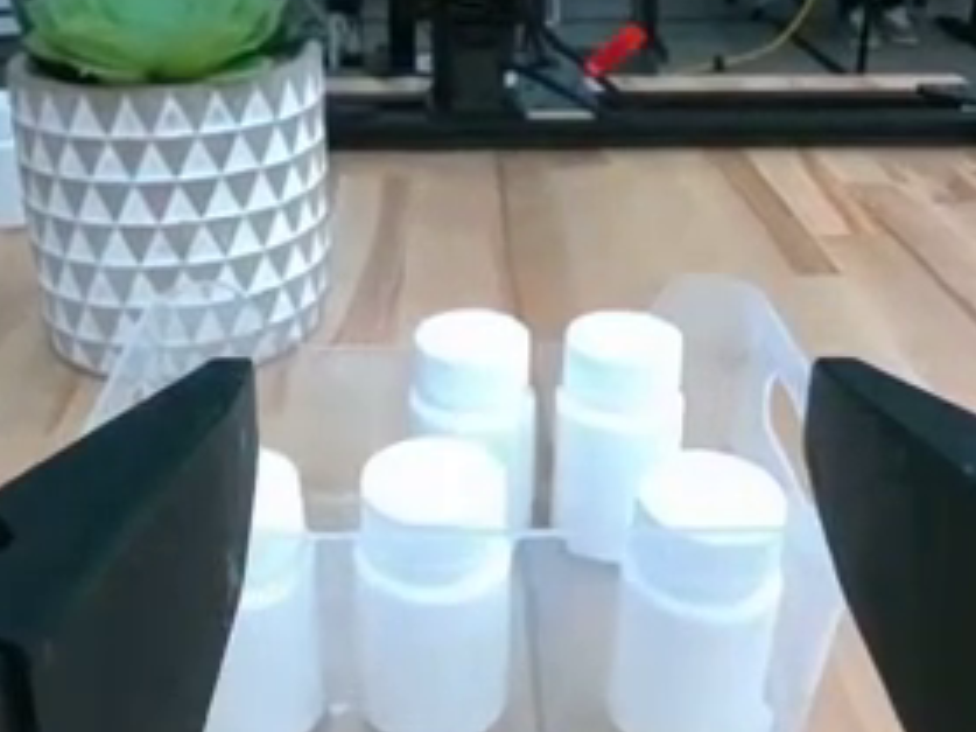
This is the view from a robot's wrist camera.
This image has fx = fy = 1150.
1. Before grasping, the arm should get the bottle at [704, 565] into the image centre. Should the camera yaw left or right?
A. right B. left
A
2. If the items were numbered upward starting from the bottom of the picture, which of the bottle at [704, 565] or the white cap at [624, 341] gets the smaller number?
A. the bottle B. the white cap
A
